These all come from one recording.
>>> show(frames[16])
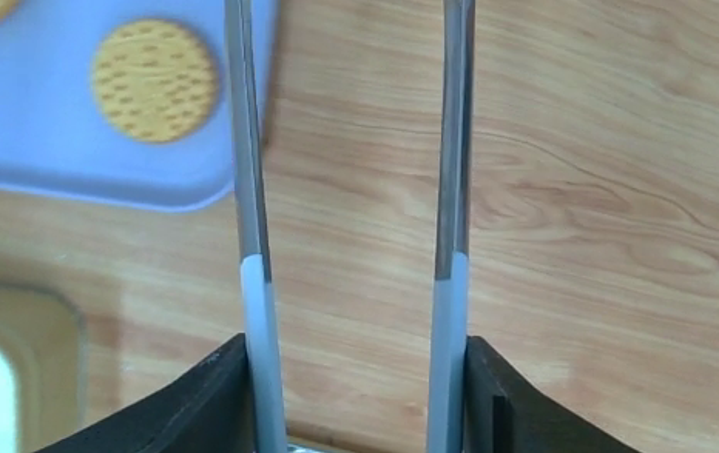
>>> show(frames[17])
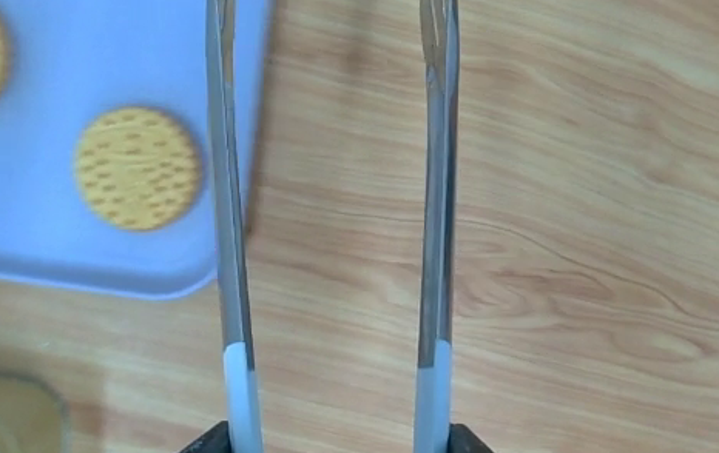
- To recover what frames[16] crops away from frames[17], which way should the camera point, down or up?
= up
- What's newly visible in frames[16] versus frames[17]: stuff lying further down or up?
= down
